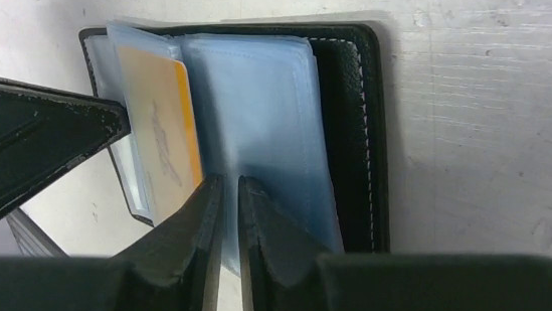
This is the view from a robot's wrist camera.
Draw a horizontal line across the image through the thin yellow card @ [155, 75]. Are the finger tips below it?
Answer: yes
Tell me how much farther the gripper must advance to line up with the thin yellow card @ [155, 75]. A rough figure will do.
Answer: 4 centimeters
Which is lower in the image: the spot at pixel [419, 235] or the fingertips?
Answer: the spot at pixel [419, 235]
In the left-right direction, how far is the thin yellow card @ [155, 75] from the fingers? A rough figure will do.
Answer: left 3 centimeters
